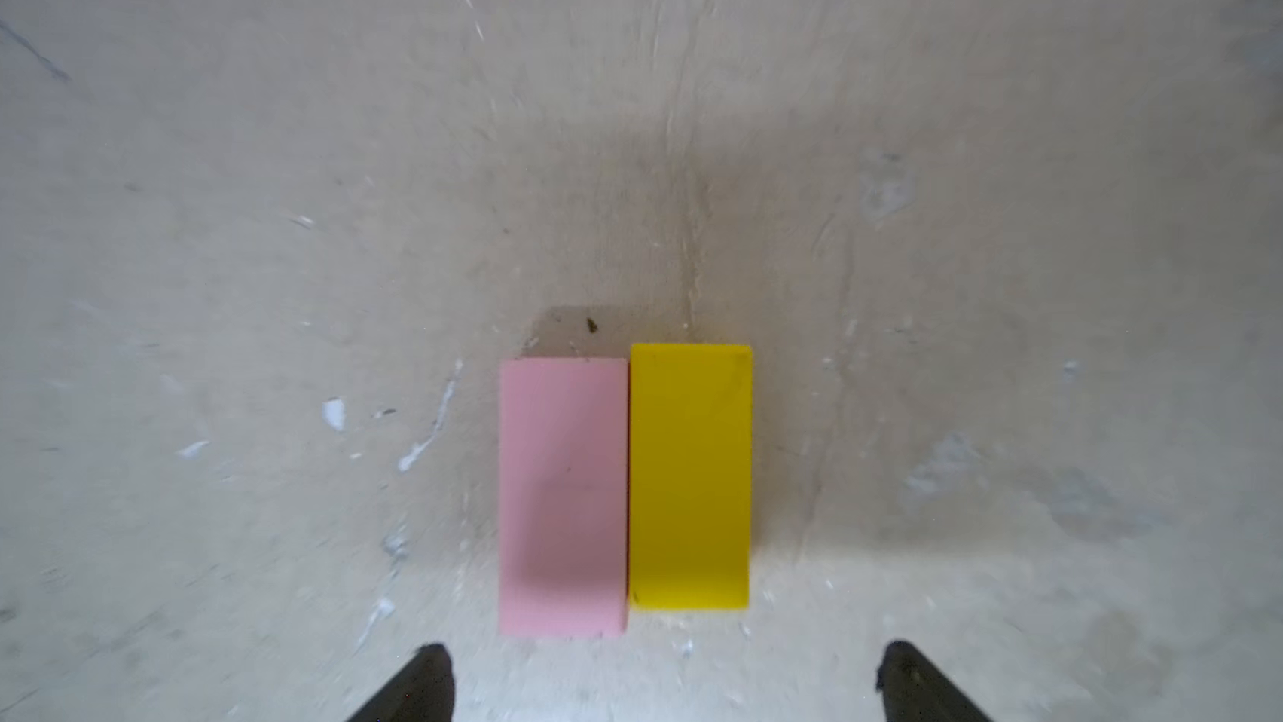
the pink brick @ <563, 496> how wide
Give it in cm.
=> For the pink brick @ <563, 496>, the width is 2.9 cm.
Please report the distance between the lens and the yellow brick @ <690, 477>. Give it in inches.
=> The camera sees the yellow brick @ <690, 477> at a depth of 4.6 in.
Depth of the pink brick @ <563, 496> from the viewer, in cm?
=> Seen from the camera, the pink brick @ <563, 496> lies at a depth of 11.7 cm.
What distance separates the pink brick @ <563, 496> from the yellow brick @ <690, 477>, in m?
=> Going straight from the pink brick @ <563, 496> to the yellow brick @ <690, 477> covers 0.029 m.
